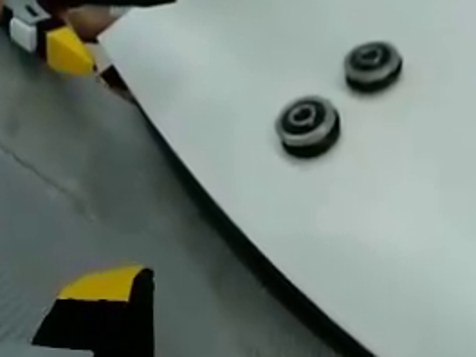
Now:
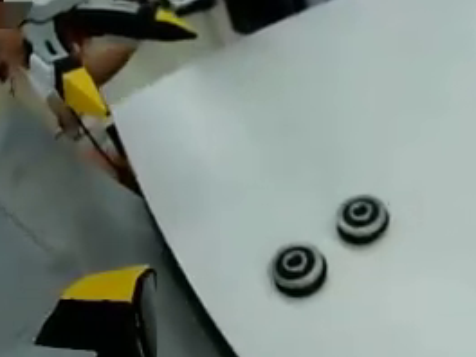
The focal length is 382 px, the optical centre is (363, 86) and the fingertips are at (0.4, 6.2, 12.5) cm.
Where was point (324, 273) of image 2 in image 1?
[336, 125]
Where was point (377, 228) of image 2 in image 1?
[389, 72]
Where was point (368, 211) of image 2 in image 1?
[378, 55]
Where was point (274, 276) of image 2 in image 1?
[281, 135]
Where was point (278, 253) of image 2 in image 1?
[283, 111]
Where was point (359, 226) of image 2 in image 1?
[370, 70]
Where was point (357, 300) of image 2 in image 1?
[373, 159]
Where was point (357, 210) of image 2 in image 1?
[366, 55]
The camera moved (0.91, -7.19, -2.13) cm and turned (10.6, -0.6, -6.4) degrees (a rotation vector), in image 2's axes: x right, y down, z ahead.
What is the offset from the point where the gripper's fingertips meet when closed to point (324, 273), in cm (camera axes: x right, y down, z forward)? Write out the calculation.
In image 1: (336, 125)
Lens distortion: too large to triangulate
Depth ≈ 26.5 cm
Right of the camera ≈ -3.0 cm
Down from the camera ≈ 14.2 cm
From the fingertips = (right, down, depth) − fingertips = (-3.0, 14.2, 26.5) − (0.4, 6.2, 12.5) = (-3.4, 8.0, 14.0) cm
Is that point where the fingertips would close? no
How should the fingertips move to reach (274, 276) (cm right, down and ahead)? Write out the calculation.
In image 1: (281, 135)
Lens distortion: too large to triangulate
Depth ≈ 26.2 cm
Right of the camera ≈ -6.8 cm
Down from the camera ≈ 14.6 cm
From the fingertips = (right, down, depth) − fingertips = (-6.8, 14.6, 26.2) − (0.4, 6.2, 12.5) = (-7.2, 8.4, 13.7) cm
Is that point where the fingertips would close? no
